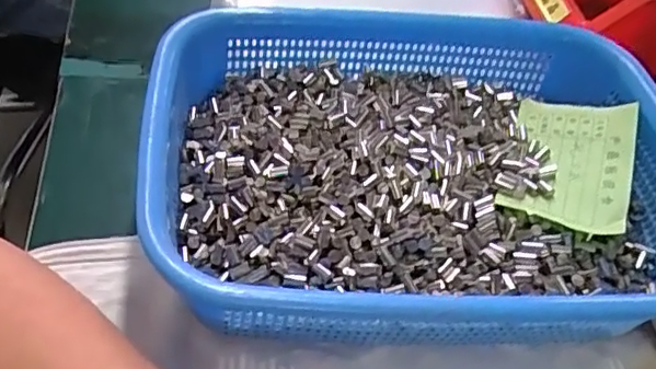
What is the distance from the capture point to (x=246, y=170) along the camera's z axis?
34.1cm

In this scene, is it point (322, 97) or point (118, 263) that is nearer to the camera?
point (118, 263)

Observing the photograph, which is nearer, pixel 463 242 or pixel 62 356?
pixel 62 356

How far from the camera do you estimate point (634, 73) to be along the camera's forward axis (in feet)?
1.283

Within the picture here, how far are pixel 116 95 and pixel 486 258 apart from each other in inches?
10.33

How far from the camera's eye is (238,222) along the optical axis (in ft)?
1.067

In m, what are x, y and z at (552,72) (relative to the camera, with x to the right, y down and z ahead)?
(0.142, -0.071, 0.427)

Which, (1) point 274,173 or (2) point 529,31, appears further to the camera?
(2) point 529,31

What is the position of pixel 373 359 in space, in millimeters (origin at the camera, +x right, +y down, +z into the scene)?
(23, 88, 323)

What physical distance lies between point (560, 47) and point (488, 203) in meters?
0.126

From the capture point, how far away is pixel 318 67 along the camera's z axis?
406 millimetres

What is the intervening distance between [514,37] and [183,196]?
22.9cm

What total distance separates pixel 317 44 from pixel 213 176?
115mm

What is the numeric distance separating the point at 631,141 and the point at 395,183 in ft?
0.443

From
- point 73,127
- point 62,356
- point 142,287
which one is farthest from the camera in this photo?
point 73,127

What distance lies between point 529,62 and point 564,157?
7.5 cm

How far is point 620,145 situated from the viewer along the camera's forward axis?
375 mm

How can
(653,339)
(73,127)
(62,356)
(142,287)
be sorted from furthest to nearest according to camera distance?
(73,127)
(653,339)
(142,287)
(62,356)

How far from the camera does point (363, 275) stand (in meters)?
0.310

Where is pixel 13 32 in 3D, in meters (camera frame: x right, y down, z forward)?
(-0.457, -0.222, 0.898)

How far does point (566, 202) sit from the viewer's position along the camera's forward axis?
1.188 feet

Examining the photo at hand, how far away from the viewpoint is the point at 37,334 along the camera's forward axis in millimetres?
238

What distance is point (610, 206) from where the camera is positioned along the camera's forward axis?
0.353m
